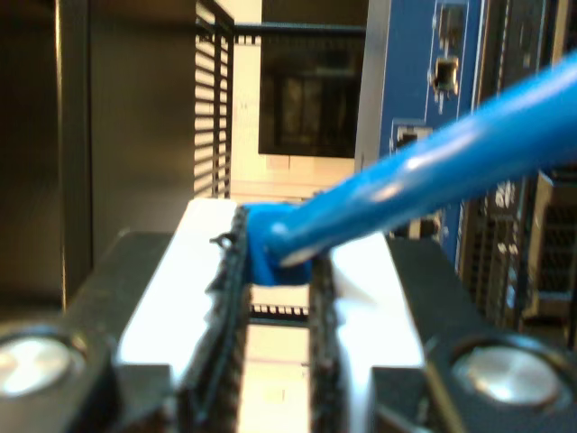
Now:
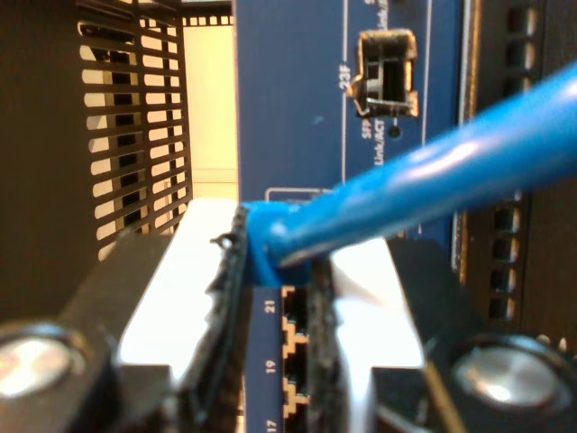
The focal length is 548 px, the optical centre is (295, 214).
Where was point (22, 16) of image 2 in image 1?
[172, 44]
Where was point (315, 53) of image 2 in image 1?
[417, 68]
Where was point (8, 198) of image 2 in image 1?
[164, 159]
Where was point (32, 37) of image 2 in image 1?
[175, 58]
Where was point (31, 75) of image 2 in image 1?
[174, 83]
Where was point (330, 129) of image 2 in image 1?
[421, 99]
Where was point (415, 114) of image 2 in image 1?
[456, 93]
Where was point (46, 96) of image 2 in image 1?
[178, 98]
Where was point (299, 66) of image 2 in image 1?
[410, 73]
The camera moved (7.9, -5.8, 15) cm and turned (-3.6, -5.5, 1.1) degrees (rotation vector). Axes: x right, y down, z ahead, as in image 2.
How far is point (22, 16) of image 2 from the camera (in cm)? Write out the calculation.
Match in image 1: (172, 44)
Lens distortion: small
With the camera's turn undone = (172, 44) rotated by (3.6, 5.5, -1.1) degrees = (221, 11)
Shift in x = 221 - 22 = 199 px
Pixels from centre = 221 - 295 = -74 px
Depth = (focal length * move right - pixels from centre * move ahead) / shift = (548 * 7.9 - (-74) * 15) / 199 = (4329.2 - (-1110)) / 199 = 5439.2 / 199 = 27.3 cm
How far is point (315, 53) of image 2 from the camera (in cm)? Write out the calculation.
Match in image 1: (417, 68)
Lens distortion: small
With the camera's turn undone = (417, 68) rotated by (3.6, 5.5, -1.1) degrees = (473, 23)
Shift in x = 473 - 315 = 158 px
Pixels from centre = 473 - 295 = 178 px
Depth = (focal length * move right - pixels from centre * move ahead) / shift = (548 * 7.9 - 178 * 15) / 158 = (4329.2 - 2670) / 158 = 1659.2 / 158 = 10.5 cm
